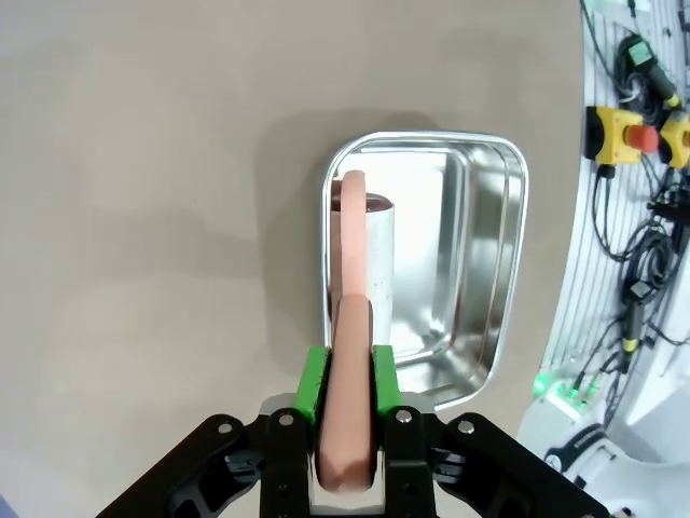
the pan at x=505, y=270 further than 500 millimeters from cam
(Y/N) N.
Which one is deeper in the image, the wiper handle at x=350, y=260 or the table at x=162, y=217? The table.
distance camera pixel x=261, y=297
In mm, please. Roughly 253 millimeters.
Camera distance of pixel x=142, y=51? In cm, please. Roughly 17.9 centimeters.
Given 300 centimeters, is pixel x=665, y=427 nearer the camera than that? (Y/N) Y.
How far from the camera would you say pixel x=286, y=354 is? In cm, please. Roughly 27.4 centimeters.
